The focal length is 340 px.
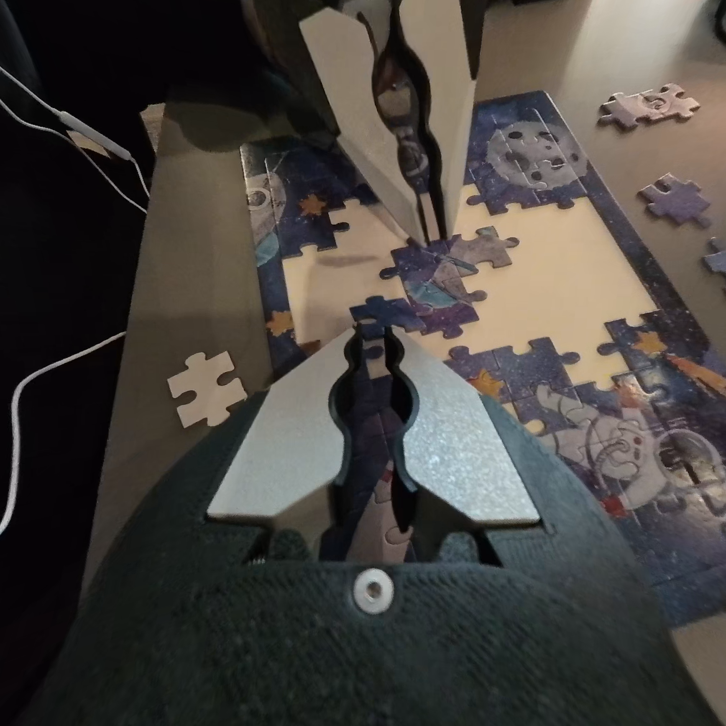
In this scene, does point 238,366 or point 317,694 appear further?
point 238,366

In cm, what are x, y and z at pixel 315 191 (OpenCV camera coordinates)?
(-2.9, -10.6, 20.7)

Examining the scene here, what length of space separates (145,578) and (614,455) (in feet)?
0.568

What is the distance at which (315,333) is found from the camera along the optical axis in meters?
0.174

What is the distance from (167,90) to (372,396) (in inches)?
10.54

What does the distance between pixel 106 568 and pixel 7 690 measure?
179mm

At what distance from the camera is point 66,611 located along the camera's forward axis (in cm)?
16.3

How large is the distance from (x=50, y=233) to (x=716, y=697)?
0.344 metres

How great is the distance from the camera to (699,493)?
140mm

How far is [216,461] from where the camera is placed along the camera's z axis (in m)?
0.076

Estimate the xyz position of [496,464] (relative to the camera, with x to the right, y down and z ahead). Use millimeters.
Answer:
(30, 22, 73)

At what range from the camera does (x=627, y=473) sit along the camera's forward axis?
144mm

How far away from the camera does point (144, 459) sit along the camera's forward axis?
15.6 cm

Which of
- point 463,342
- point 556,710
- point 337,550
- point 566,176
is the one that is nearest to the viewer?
point 556,710

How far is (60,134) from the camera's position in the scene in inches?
7.64

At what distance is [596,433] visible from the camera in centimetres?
15.0

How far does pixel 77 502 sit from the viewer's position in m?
0.162

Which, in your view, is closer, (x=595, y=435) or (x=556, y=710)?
(x=556, y=710)

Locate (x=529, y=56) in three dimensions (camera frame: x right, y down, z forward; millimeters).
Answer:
(126, -231, 246)

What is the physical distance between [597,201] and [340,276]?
0.162 m

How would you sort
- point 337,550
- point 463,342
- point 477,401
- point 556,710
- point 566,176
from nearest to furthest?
point 556,710, point 477,401, point 337,550, point 463,342, point 566,176

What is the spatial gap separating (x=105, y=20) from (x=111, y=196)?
10.8 centimetres

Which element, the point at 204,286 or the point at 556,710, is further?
the point at 204,286
